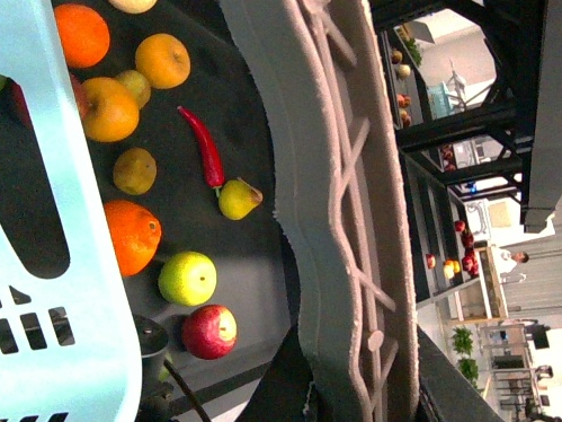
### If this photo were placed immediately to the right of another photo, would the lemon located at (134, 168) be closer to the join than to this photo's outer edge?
yes

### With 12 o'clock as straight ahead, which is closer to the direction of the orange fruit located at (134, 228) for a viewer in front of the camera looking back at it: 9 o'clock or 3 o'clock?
3 o'clock

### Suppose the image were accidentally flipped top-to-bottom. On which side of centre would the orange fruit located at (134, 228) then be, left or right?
left

